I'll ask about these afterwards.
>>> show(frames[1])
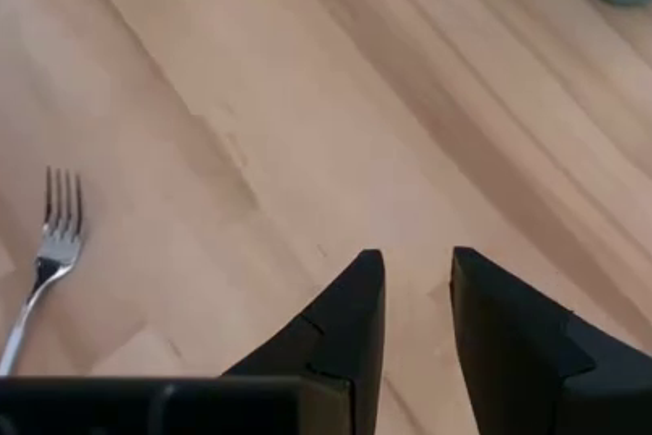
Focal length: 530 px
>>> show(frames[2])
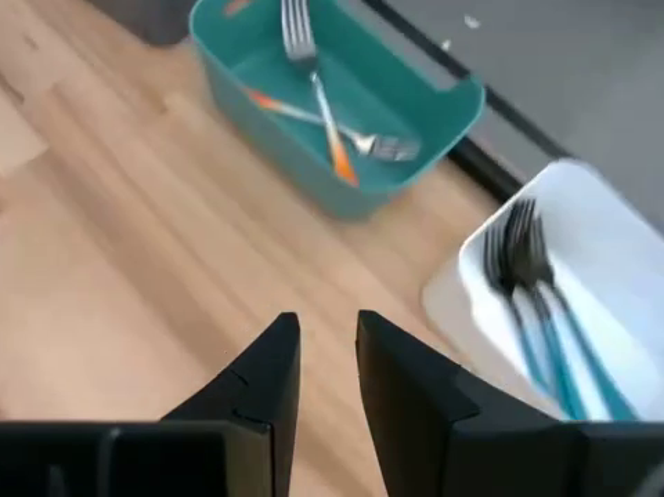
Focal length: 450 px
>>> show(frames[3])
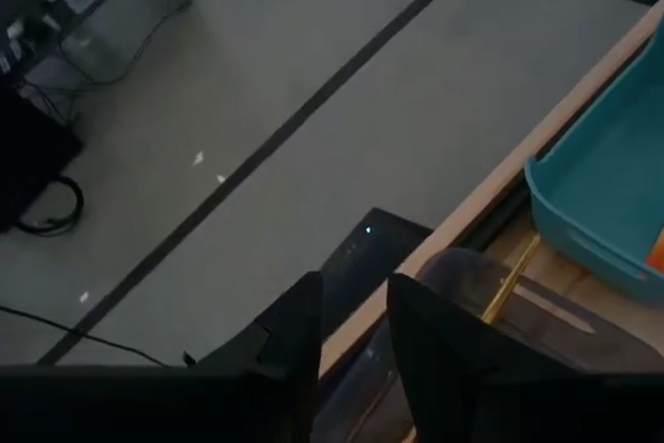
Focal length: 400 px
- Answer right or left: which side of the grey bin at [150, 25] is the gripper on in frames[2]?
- Right.
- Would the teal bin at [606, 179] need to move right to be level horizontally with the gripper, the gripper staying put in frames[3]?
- No.
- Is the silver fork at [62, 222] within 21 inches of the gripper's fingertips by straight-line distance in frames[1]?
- Yes.
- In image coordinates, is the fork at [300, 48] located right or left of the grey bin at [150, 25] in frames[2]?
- Right.
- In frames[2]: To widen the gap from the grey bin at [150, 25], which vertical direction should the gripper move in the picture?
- Down.
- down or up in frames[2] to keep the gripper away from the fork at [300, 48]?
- Down.
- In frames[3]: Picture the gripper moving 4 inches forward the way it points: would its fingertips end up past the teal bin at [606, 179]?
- No.
